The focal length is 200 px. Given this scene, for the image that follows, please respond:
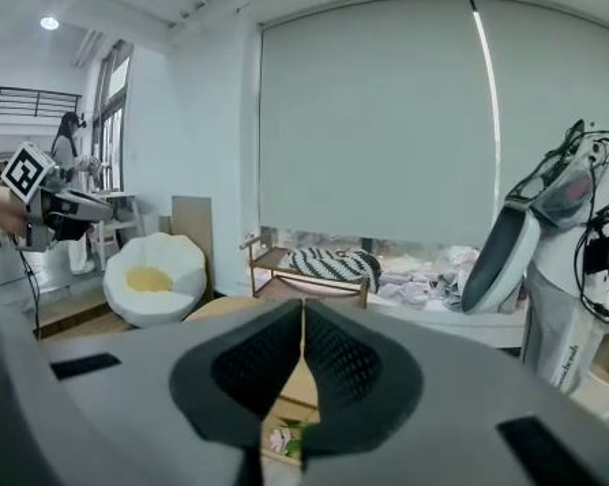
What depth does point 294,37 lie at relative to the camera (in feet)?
3.66

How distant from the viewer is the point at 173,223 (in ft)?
6.46

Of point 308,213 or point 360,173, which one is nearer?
point 360,173

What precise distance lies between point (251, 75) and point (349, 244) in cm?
160.8

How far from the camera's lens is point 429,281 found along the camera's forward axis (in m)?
1.35

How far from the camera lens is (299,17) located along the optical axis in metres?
1.03

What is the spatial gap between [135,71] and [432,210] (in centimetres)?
402.2

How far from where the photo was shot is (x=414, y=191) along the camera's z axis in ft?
3.86

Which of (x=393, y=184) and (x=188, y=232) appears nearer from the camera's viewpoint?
(x=393, y=184)

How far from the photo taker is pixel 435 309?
1170 millimetres

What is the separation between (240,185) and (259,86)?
2.849 feet

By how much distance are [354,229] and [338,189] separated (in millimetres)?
300

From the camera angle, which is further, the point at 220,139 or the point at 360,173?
the point at 220,139

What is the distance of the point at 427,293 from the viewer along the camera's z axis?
1.25 m

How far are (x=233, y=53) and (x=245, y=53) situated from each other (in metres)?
0.11

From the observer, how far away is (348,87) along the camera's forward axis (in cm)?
112.2

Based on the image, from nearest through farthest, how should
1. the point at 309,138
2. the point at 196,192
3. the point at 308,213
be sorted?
1. the point at 309,138
2. the point at 308,213
3. the point at 196,192

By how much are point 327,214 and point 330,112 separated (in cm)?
73.4

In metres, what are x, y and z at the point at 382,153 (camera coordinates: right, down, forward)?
(0.505, -0.564, 1.183)

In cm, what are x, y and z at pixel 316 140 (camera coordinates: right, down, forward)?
(8.8, -72.1, 133.2)

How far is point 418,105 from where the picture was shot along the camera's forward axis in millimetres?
991

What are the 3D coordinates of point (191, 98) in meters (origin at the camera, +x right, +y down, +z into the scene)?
(-1.082, -1.304, 1.472)

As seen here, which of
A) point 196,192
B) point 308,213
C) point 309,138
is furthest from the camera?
point 196,192
